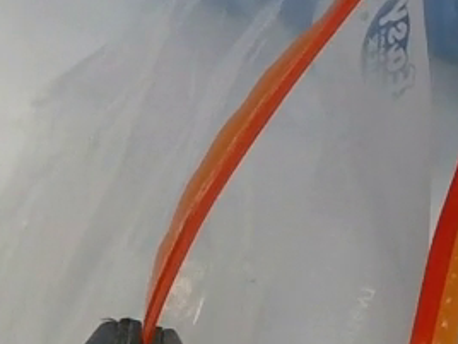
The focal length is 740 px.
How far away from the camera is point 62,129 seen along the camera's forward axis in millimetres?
418

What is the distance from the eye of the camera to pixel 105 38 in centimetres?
45.0

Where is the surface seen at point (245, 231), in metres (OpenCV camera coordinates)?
(0.007, 0.031, 0.384)

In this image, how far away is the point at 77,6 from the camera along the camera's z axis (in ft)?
1.497

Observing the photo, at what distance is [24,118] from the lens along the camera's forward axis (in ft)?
1.366

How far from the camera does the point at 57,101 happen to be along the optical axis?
425mm

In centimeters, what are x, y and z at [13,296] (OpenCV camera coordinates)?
(-11.2, 6.4, 37.0)

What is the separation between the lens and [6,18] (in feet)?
1.452

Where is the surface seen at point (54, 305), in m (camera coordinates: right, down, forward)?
(-0.090, 0.068, 0.368)

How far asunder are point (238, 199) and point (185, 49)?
0.369 ft

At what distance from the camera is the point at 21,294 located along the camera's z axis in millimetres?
371

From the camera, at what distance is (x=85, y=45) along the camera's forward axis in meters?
0.445

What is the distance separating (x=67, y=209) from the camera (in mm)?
395
